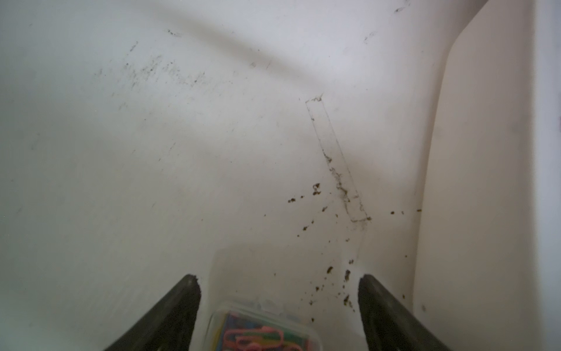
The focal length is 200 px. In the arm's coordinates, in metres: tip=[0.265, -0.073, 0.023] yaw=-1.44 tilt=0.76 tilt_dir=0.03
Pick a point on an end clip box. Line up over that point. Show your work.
End clip box: at (264, 330)
Spot straight below the gripper: (277, 278)
Gap right in the picture ≈ -0.006 m
Gap up in the picture ≈ -0.023 m
Picture right, in the arm's axes = (cos(yaw), sin(yaw)) = (cos(-1.44), sin(-1.44)) = (0.130, -0.991)
Picture up, in the arm's axes = (-sin(yaw), cos(yaw)) = (0.991, 0.130)
Move = gap right * picture right + gap up * picture up = -0.006 * (0.130, -0.991) + (-0.023) * (0.991, 0.130) = (-0.024, 0.003) m
Target = tip + move = (0.265, -0.073) + (-0.024, 0.003) = (0.241, -0.070) m
Length of the move = sqrt((-0.024)^2 + 0.003^2) = 0.024 m
Already lined up (within 0.02 m)? 0.024 >= 0.02, so no
